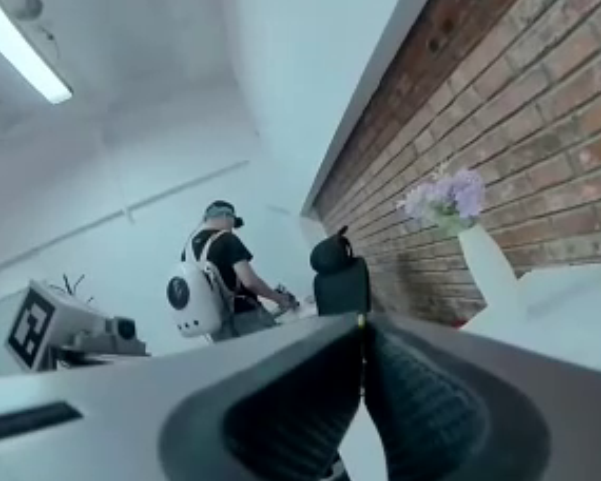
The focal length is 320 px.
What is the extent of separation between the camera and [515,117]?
538mm

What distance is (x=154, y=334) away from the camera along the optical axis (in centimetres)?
295.1

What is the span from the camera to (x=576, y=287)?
49.7 cm

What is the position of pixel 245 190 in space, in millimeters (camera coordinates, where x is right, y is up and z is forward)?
(-547, 474, 3144)

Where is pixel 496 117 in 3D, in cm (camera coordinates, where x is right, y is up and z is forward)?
(43.8, 26.3, 58.6)

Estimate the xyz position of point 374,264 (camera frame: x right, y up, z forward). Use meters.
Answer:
(0.472, -0.167, 2.058)

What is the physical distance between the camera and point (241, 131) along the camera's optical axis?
318.3cm

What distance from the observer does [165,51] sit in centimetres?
253.7

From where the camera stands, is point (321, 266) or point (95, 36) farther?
point (95, 36)

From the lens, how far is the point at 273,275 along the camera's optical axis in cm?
308.5

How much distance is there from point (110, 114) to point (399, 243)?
3.259 metres

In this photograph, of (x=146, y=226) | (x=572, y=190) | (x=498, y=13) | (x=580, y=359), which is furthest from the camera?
(x=146, y=226)

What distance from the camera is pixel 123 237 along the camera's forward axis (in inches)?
118.80

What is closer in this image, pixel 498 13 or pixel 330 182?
pixel 498 13

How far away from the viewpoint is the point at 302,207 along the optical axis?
8.897 feet

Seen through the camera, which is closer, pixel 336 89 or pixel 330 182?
pixel 336 89

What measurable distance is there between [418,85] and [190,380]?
928 millimetres

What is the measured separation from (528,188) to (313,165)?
4.119 feet

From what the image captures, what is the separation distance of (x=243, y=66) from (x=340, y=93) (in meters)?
1.896

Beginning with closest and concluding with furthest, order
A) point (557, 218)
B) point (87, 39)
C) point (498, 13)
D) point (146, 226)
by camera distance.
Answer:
point (498, 13) < point (557, 218) < point (87, 39) < point (146, 226)

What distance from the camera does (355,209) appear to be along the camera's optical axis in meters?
1.927

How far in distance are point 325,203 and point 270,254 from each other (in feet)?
2.815

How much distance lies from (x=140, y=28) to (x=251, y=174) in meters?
1.672
